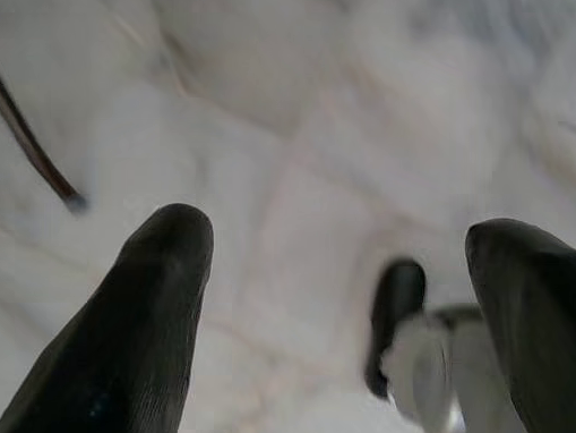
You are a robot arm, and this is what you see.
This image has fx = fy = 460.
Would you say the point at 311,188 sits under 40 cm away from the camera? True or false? False
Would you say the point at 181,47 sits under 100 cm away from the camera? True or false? True
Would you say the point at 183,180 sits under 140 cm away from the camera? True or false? True
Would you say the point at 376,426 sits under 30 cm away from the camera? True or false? False
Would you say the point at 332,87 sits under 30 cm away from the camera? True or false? False
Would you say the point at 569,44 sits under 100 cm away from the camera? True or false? True
